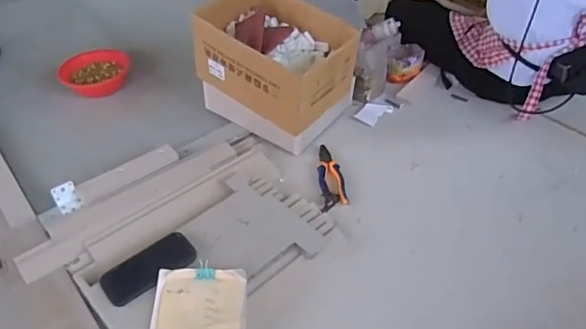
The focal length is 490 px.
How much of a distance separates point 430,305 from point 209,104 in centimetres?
74.0

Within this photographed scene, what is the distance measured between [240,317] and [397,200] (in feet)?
1.476

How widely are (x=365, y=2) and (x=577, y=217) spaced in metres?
1.055

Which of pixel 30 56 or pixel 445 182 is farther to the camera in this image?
pixel 30 56

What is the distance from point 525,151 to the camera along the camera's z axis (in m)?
1.190

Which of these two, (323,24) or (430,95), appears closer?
(323,24)

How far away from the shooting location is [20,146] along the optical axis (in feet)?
4.050

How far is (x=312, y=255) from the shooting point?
3.067 ft

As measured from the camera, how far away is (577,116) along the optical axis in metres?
1.327

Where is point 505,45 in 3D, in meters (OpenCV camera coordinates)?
(0.532, -0.297, 1.222)

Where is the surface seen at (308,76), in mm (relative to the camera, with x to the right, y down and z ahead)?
(33, -184, 1021)

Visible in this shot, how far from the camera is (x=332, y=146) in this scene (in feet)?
3.986

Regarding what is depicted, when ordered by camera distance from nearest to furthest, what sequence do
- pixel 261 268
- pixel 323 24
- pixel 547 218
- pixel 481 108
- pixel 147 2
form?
1. pixel 261 268
2. pixel 547 218
3. pixel 323 24
4. pixel 481 108
5. pixel 147 2

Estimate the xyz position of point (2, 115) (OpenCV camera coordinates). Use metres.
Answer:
(-0.784, -0.133, 1.314)

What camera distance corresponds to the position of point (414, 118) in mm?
1298

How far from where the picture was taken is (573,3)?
1.111m

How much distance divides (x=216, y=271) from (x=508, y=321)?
52.3cm

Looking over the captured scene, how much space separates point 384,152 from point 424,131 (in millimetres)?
139

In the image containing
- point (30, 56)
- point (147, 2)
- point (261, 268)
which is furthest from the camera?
point (147, 2)

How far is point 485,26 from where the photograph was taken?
128.5 centimetres

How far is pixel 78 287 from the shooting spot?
0.895 meters

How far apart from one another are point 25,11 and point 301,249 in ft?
5.093

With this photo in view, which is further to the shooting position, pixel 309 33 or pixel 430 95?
pixel 430 95
